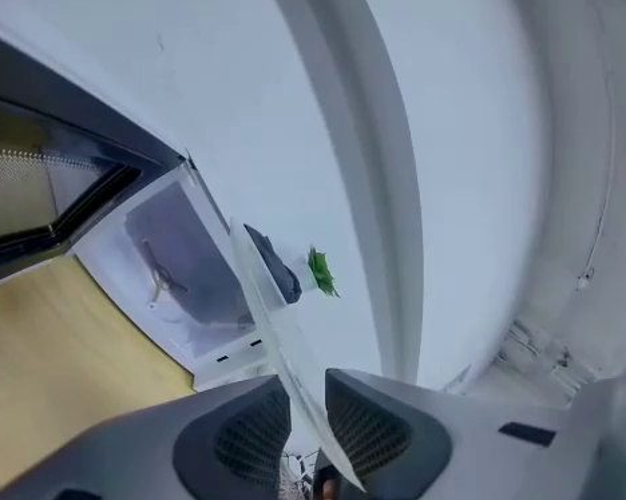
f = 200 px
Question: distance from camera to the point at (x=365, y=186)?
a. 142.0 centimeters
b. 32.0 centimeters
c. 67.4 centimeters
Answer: c

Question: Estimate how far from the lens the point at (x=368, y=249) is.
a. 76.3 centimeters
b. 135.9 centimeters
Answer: a

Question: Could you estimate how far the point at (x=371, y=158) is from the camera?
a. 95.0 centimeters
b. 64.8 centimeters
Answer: b

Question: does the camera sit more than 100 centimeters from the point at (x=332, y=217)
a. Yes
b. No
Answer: b

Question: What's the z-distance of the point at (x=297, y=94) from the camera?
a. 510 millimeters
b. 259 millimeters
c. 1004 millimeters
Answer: a

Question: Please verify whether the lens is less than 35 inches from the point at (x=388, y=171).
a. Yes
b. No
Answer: a

